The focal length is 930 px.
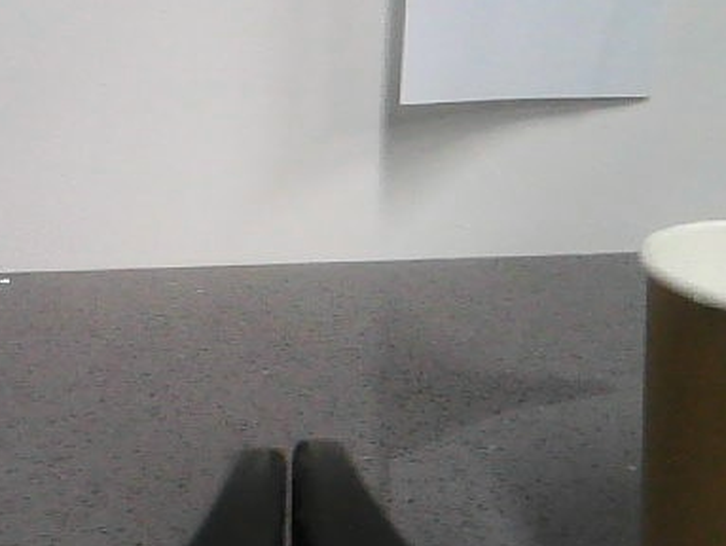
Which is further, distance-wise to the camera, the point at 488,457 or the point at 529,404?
the point at 529,404

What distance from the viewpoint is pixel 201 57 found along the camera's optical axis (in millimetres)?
603

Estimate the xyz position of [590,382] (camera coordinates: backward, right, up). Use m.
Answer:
(-0.477, 0.112, -0.054)

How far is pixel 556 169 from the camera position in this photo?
0.672 m

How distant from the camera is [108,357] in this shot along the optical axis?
483mm

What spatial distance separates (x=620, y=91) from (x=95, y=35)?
1.162 ft

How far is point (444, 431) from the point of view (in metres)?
0.419

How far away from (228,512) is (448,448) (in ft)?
1.040

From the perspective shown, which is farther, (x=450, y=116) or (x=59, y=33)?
(x=450, y=116)

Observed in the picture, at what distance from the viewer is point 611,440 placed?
417 millimetres

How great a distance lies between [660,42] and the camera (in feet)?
2.168

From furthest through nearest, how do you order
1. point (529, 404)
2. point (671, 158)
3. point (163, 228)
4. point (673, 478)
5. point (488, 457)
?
point (671, 158), point (163, 228), point (529, 404), point (488, 457), point (673, 478)

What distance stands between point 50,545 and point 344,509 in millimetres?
261

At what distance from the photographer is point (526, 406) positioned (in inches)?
17.54

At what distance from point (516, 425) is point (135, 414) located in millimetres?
172

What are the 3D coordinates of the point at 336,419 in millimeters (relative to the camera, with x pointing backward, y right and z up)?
(-425, -11, -67)

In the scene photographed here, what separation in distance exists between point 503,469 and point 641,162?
36.0cm

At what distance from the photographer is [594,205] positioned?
68.6cm

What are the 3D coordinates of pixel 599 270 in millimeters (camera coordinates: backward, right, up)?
(-642, 158, 2)

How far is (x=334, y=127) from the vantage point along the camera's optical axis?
632 mm

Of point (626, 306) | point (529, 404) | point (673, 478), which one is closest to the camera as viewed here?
point (673, 478)

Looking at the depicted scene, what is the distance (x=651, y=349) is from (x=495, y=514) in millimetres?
122

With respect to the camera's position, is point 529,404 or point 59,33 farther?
point 59,33
